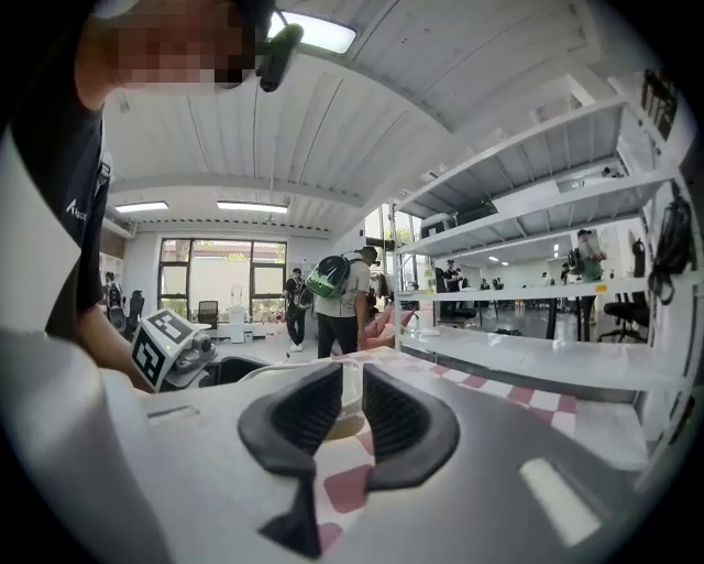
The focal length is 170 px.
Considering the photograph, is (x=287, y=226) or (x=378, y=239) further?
(x=378, y=239)

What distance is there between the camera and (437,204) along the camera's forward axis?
140.4 centimetres

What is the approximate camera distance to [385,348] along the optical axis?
0.83 m

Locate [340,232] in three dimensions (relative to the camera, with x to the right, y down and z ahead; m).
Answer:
(-0.334, -1.255, 4.138)

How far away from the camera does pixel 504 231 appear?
0.90 meters

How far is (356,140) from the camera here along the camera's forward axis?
1697mm

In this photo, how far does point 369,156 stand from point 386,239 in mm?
3700

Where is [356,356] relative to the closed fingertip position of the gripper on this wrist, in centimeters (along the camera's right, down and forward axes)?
(2.3, 29.3, 62.5)

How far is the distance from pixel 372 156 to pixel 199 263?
456.0 centimetres

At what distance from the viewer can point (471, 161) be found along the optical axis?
2.693 feet

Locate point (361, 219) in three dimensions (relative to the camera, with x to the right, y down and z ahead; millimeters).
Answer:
(166, -1312, 3366)

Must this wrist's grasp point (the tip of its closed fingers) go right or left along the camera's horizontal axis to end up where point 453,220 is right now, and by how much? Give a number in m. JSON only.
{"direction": "right", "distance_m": 0.859}

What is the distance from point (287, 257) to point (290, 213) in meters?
1.22

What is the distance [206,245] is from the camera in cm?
338.6

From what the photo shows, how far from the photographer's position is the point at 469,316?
197.7 cm

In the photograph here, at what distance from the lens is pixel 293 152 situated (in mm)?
1808

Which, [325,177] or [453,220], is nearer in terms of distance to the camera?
[453,220]

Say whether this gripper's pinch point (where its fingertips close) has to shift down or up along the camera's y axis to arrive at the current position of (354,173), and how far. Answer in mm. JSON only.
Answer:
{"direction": "up", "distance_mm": 1768}

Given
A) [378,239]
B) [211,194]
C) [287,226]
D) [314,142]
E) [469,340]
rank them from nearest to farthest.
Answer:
[469,340]
[314,142]
[211,194]
[287,226]
[378,239]

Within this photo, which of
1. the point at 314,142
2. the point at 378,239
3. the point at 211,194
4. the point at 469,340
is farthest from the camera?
the point at 378,239

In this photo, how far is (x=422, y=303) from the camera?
554.1 centimetres

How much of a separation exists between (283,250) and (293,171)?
8.230ft

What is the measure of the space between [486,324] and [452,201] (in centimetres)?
316.3

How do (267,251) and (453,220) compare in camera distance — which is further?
(267,251)

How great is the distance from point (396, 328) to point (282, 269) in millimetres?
3742

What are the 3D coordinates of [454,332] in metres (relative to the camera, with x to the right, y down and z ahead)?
(0.968, 0.479, 1.405)

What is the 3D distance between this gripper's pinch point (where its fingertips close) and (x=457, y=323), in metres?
2.06
